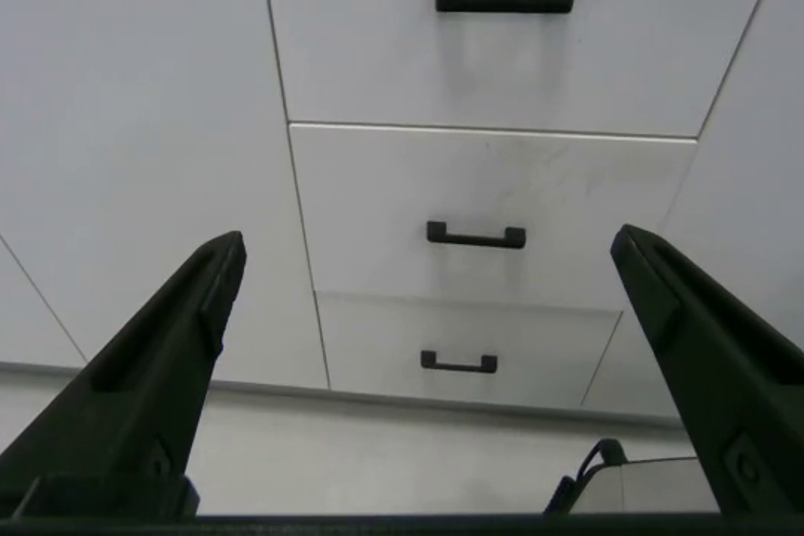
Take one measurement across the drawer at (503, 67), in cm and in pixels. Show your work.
Real span ≈ 36.3 cm
Edges: (282, 67), (725, 67)
Span in pixels = 725 - 282 = 443 px
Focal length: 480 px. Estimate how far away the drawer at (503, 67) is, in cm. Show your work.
Depth = focal length * real span / span in pixels = 480 * 36.3 / 443 = 39.3 cm
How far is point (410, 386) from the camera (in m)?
0.71
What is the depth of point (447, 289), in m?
0.57
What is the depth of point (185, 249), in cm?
57.0
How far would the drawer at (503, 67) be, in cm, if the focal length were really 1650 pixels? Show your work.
Depth = focal length * real span / span in pixels = 1650 * 36.3 / 443 = 135.2 cm
